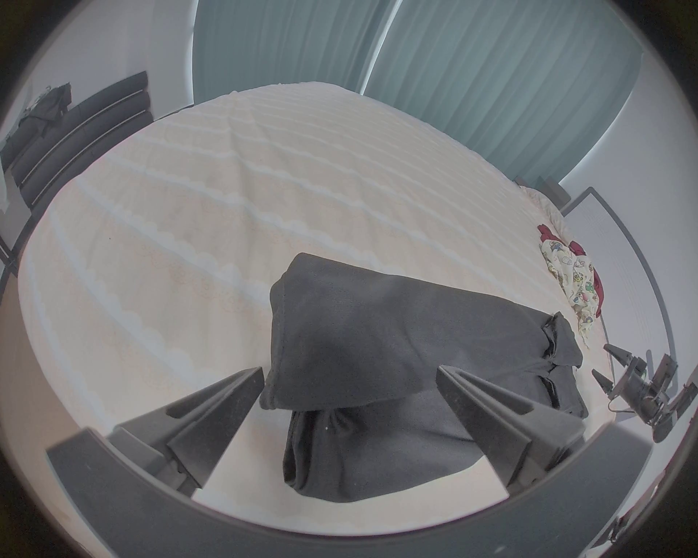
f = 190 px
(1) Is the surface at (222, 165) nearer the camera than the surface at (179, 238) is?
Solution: No
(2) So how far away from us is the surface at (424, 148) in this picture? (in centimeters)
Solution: About 49.0 cm
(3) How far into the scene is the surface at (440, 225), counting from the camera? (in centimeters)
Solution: About 27.4 cm
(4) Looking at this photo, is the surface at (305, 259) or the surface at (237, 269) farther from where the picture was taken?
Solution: The surface at (305, 259)
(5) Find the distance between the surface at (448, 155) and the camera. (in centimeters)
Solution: About 55.7 cm
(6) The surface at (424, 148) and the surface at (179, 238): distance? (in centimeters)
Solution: About 64.3 cm
